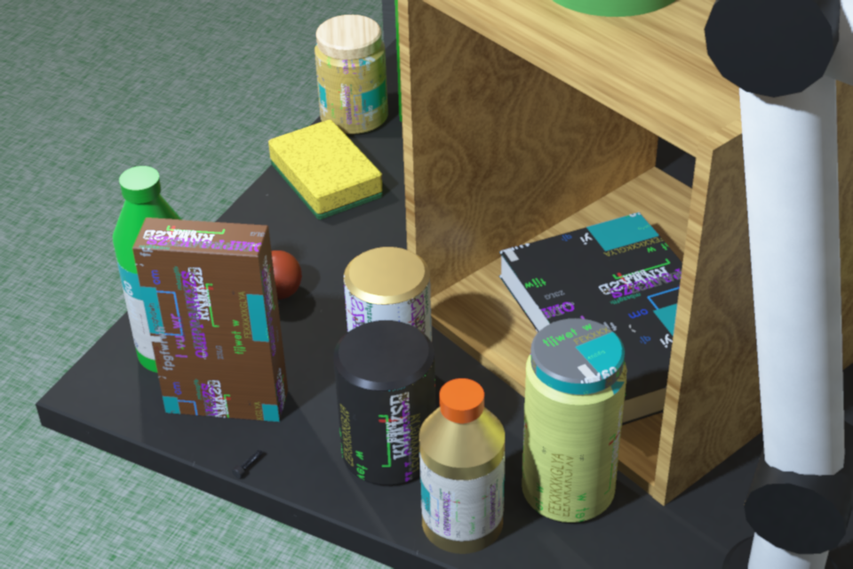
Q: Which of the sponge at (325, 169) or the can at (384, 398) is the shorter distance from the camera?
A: The can.
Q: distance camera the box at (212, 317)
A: 41.9 inches.
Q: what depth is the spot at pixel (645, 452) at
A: 42.7 inches.
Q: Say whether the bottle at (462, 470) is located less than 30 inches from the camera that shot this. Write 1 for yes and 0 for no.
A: 0
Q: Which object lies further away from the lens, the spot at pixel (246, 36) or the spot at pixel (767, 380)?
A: The spot at pixel (246, 36).
